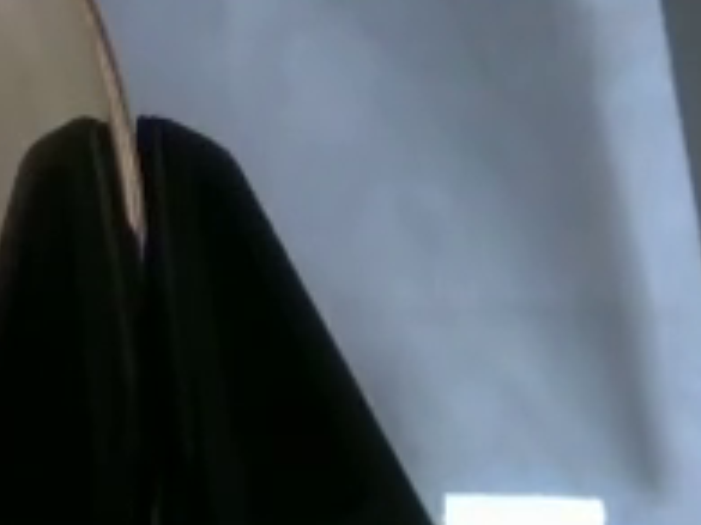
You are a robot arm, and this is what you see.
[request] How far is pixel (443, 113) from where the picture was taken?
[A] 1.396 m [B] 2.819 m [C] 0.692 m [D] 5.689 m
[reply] C
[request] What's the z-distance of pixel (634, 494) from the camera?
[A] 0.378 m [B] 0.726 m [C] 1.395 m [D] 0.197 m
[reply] B
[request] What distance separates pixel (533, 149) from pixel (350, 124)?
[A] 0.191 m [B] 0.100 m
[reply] B
